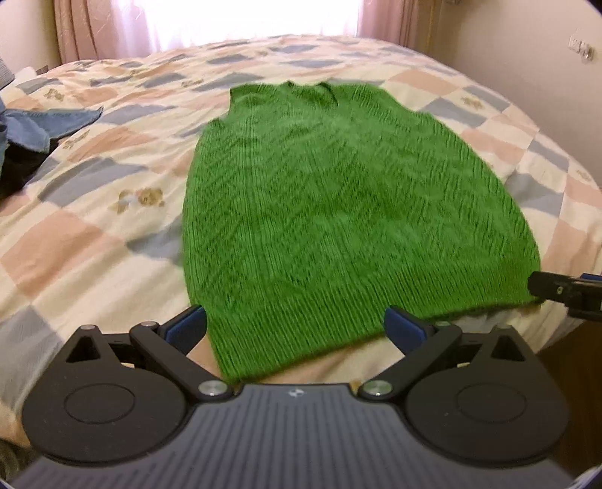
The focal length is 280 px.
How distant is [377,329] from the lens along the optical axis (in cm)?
19.3

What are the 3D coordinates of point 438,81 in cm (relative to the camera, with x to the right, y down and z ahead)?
(38.8, -42.8, 60.4)

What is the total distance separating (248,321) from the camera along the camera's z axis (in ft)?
0.650

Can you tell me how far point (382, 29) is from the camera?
1.638 meters

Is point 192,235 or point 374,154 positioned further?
point 374,154

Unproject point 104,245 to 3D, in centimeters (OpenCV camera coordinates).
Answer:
(-20.5, 0.8, 24.7)

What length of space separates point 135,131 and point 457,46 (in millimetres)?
2372

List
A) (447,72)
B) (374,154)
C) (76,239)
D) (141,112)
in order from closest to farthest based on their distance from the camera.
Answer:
(76,239), (374,154), (141,112), (447,72)

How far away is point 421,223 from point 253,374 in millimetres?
208

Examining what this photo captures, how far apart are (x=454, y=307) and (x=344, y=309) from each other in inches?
3.76

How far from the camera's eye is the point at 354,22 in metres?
1.576

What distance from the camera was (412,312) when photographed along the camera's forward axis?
198 millimetres

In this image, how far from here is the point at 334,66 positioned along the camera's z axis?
0.721 meters

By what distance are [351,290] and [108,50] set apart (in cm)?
222.3

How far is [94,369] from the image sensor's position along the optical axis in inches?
2.16

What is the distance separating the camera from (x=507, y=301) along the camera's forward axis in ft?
0.683

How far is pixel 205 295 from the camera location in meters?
0.204

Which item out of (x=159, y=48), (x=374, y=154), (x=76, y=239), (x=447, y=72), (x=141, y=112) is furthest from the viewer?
(x=159, y=48)

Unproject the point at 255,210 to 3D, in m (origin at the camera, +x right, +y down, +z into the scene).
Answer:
(-0.039, -0.027, 0.265)

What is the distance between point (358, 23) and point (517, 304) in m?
2.174

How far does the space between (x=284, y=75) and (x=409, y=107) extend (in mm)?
338

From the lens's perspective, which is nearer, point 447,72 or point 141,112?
point 141,112

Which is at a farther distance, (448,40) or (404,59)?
(448,40)
